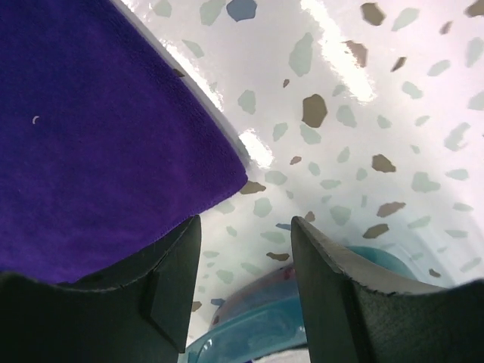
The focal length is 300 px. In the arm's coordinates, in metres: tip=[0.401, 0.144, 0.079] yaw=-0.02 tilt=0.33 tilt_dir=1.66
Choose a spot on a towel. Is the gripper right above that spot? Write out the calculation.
Towel: at (113, 154)
Going straight down, the gripper lands at: (249, 161)
Error right in the picture ≈ -0.093 m
Error up in the picture ≈ 0.005 m
Picture right, in the arm's axes = (cos(yaw), sin(yaw)) = (cos(-0.02), sin(-0.02)) = (1.000, -0.020)
Picture up, in the arm's axes = (-sin(yaw), cos(yaw)) = (0.020, 1.000)
Move = error right · picture right + error up · picture up = -0.093 · (1.000, -0.020) + 0.005 · (0.020, 1.000) = (-0.093, 0.007) m
Target = tip + move = (0.401, 0.144) + (-0.093, 0.007) = (0.308, 0.151) m
Distance to move = √((-0.093)² + 0.007²) = 0.093 m
Lined up (within 0.02 m)? 0.093 ≥ 0.02, so no
